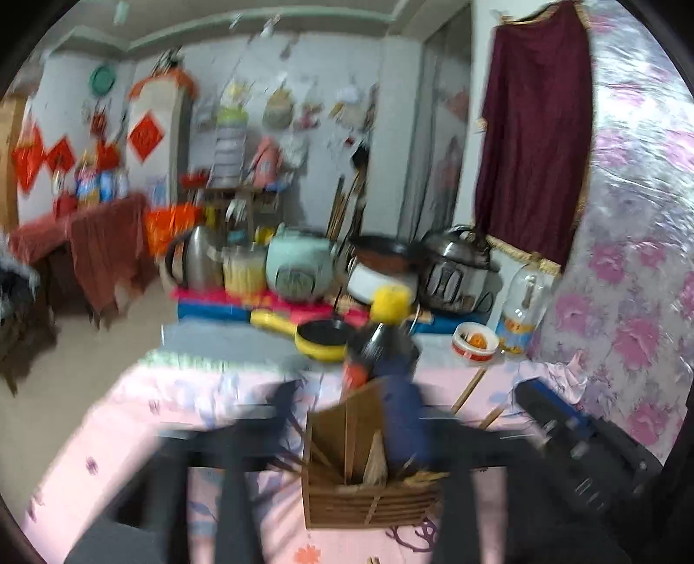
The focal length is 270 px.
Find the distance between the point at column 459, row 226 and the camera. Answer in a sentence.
The z-distance from the camera to the point at column 459, row 226 is 0.84 m.
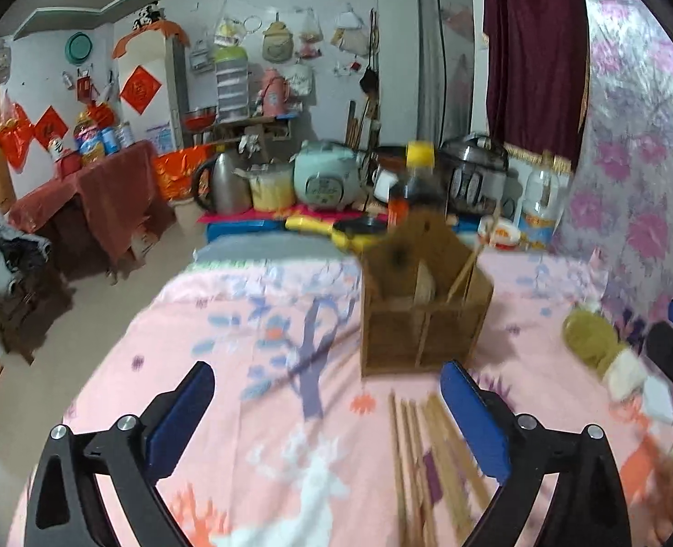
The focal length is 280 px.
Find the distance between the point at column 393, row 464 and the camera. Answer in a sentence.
The z-distance from the camera to the point at column 393, row 464 is 0.23 m.
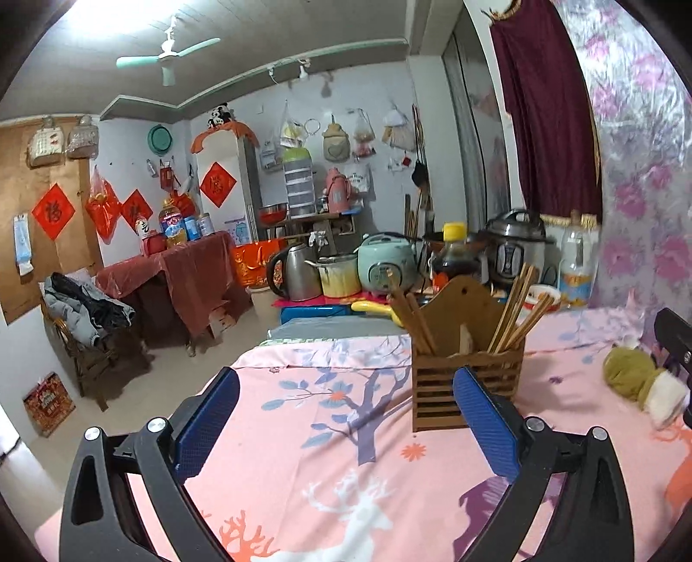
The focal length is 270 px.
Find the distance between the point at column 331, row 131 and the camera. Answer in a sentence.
The z-distance from the camera to the point at column 331, row 131 is 2.09 m.
